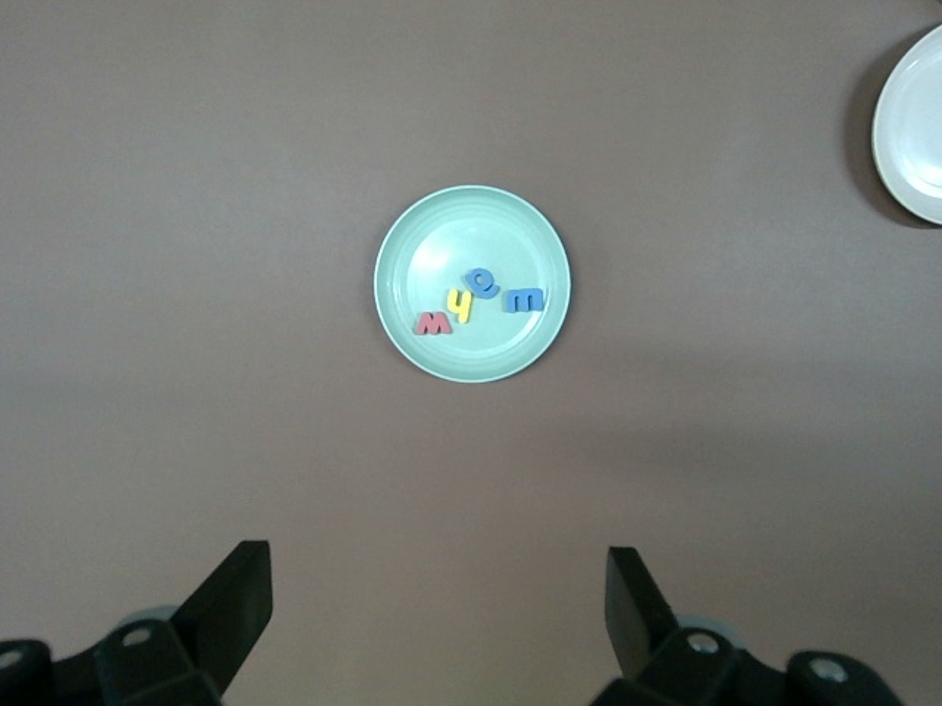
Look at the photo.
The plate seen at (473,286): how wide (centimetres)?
20.0
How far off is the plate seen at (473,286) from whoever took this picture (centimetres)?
59.7
